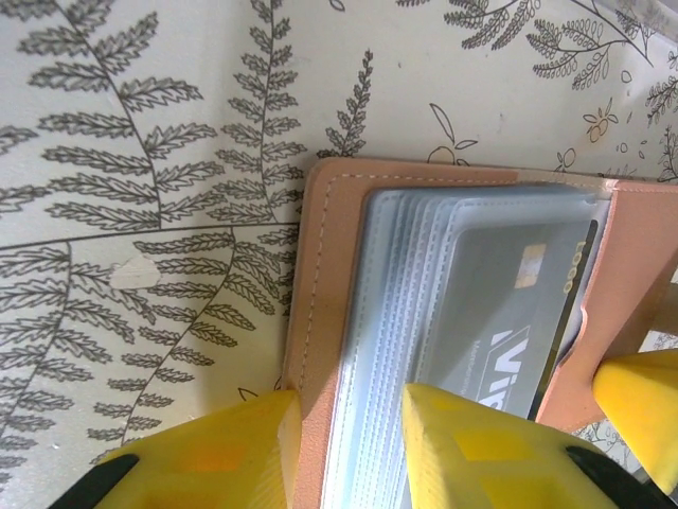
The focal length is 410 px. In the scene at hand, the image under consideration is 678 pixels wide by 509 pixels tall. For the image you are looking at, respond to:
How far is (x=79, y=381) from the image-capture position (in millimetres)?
70

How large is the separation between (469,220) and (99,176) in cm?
6.5

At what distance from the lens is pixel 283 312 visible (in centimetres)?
8.7

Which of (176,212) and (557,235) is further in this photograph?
(557,235)

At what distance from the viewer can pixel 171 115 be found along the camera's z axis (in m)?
0.06

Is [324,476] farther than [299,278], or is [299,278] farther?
[324,476]

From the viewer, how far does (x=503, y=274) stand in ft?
0.31

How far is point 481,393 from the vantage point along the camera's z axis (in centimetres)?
10.9

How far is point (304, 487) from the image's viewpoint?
0.10 m

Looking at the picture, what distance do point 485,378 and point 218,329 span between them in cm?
6.9

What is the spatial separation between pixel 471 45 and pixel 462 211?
0.126 ft

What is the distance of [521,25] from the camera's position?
95 millimetres

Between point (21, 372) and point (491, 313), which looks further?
point (491, 313)

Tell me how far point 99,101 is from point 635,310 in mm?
179

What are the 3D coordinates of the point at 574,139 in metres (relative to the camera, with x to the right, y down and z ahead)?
(0.068, -0.034, 0.120)

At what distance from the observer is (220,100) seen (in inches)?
2.61

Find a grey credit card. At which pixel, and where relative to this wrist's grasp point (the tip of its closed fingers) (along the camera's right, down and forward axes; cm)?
(507, 318), offset (3.9, -1.9, 0.9)

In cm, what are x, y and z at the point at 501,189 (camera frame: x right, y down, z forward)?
(3.8, -1.6, 9.7)
